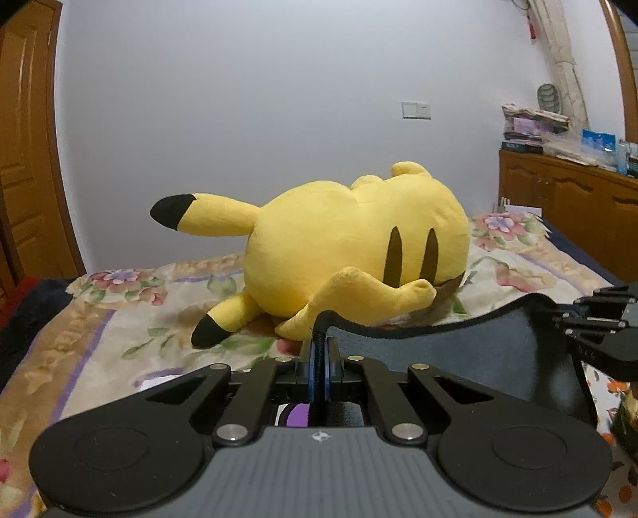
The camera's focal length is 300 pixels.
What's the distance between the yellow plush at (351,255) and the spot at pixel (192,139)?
1233 mm
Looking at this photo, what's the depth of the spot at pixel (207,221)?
399 mm
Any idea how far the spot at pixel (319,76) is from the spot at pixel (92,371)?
1465 mm
